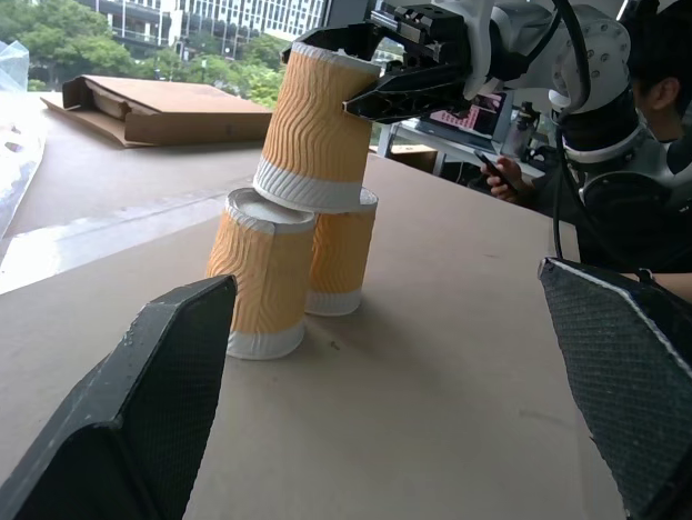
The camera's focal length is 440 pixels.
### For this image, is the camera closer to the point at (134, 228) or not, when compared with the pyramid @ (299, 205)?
No.

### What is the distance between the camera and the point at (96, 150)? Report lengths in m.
0.484 m.

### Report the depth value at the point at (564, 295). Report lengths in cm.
9.0 cm.

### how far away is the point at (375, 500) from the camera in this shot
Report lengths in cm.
19.2 cm.

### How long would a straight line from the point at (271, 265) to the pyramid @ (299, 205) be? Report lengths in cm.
4.3 cm.

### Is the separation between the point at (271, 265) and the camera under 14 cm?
No.

